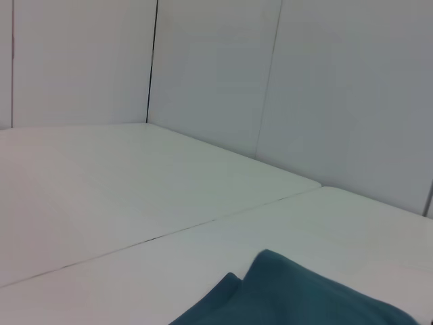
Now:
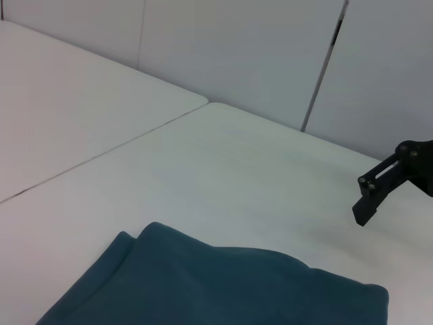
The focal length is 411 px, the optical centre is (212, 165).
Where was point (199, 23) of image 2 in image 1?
[313, 115]
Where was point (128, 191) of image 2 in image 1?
[239, 247]
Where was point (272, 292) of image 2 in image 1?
out of view
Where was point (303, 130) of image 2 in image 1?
[424, 214]
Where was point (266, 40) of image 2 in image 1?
[379, 127]
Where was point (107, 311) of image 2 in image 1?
out of view
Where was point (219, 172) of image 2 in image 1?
[330, 241]
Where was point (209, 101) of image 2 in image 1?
[322, 185]
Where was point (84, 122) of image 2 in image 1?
[206, 194]
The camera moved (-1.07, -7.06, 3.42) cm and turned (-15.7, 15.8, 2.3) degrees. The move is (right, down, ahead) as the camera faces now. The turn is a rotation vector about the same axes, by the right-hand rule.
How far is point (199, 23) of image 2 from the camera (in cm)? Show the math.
Match in image 1: (313, 115)
Lens distortion: small
With the camera's turn undone = (313, 115) rotated by (15.7, -15.8, -2.3) degrees = (196, -6)
Shift in y = -6 - 23 = -29 px
Pixels from centre = -6 - 165 = -171 px
Depth = (focal length * move down - pixels from centre * move ahead) / shift = (411 * (-7.06) - (-171) * 3.42) / (-29) = (-2901.66 - (-584.82)) / (-29) = -2316.84 / (-29) = 79.9 cm
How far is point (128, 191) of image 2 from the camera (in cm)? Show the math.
Match in image 1: (239, 247)
Lens distortion: small
With the camera's turn undone = (239, 247) rotated by (15.7, -15.8, -2.3) degrees = (125, 134)
Shift in y = 134 - 191 = -57 px
Pixels from centre = 134 - 165 = -31 px
Depth = (focal length * move down - pixels from centre * move ahead) / shift = (411 * (-7.06) - (-31) * 3.42) / (-57) = (-2901.66 - (-106.02)) / (-57) = -2795.64 / (-57) = 49.0 cm
